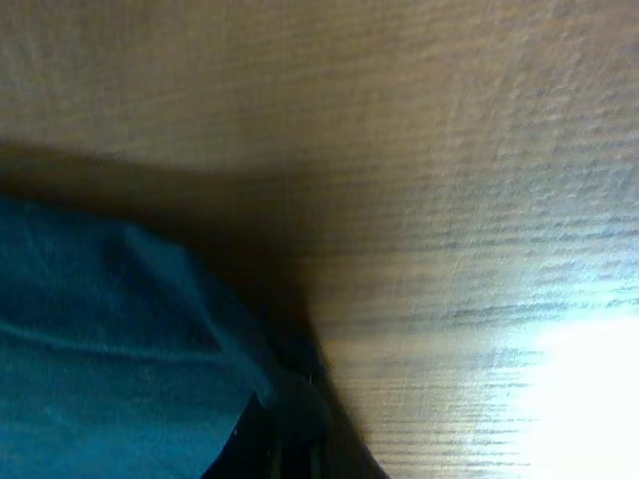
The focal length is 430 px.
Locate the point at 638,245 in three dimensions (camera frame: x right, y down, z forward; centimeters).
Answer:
(6.6, 0.1, 9.3)

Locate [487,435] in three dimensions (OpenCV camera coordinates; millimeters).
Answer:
(41, 48, 108)

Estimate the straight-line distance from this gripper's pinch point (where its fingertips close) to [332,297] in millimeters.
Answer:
25

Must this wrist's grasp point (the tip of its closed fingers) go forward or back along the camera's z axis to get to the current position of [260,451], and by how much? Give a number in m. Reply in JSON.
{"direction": "back", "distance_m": 0.035}

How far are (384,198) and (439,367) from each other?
4.3 cm

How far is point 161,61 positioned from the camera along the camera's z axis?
9.9cm

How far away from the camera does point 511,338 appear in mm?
102

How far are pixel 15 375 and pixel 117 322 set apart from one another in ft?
0.13

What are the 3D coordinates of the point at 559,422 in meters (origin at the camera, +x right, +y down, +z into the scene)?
(0.056, 0.043, 0.105)

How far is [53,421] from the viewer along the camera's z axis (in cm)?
12.1

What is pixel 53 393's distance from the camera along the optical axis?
4.63 inches

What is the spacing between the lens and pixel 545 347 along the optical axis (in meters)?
0.10

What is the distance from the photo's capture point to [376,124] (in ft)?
0.31

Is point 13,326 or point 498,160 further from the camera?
point 13,326

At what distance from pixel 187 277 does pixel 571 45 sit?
9.6 cm

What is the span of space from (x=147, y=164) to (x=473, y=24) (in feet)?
0.26

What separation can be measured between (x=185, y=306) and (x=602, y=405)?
0.330 feet

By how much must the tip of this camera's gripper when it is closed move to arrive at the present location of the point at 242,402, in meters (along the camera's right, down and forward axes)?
(-0.014, 0.008, 0.017)

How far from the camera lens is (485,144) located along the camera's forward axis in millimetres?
93

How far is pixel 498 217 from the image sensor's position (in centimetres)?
9.6

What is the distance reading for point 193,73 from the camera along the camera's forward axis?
99 millimetres

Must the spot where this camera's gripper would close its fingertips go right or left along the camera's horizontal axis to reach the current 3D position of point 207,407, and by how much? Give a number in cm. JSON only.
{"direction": "left", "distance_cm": 2.4}
